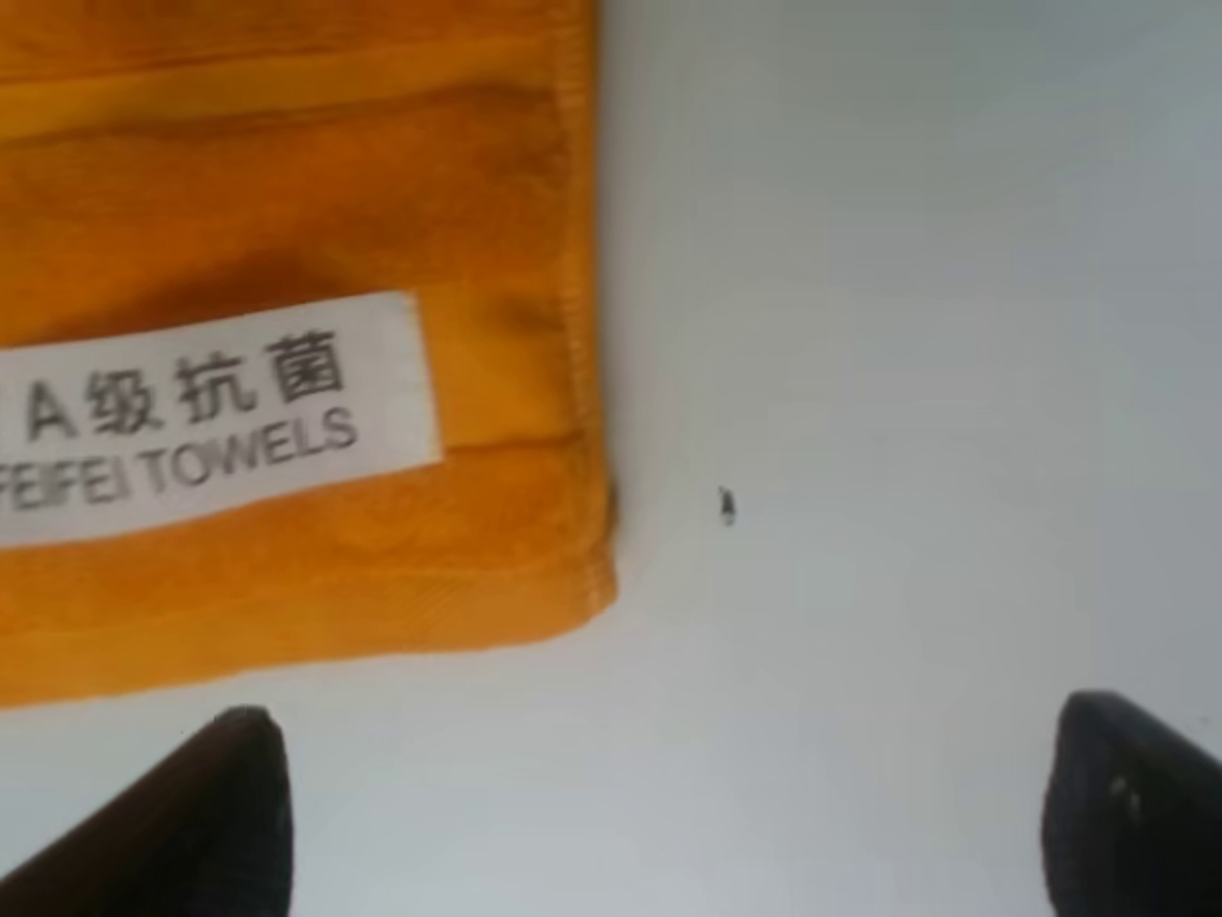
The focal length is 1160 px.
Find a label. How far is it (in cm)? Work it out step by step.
Location: (193, 409)
Edges: (195, 324), (223, 509)
Size in the image = √((223 − 195)² + (509 − 324)²) = 187 px
Physical size ≈ 3.0 cm
Depth = focal length × physical size / size in the image = 1160 × 3.0 / 187 = 18.6 cm
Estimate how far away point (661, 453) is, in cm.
20.0
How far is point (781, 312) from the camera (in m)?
0.20
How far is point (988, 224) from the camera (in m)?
0.19
